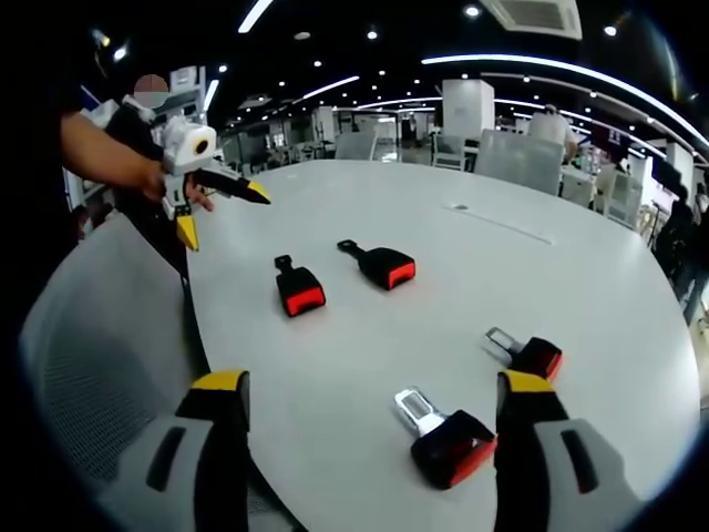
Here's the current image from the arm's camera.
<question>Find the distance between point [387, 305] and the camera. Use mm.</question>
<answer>270 millimetres</answer>
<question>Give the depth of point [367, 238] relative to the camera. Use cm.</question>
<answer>42.2 centimetres</answer>
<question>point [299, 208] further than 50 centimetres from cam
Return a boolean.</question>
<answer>true</answer>
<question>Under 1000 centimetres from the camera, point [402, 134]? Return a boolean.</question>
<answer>true</answer>
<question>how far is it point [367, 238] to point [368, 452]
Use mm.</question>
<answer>347 millimetres</answer>
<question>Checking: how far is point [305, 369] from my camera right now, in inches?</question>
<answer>7.8 inches</answer>
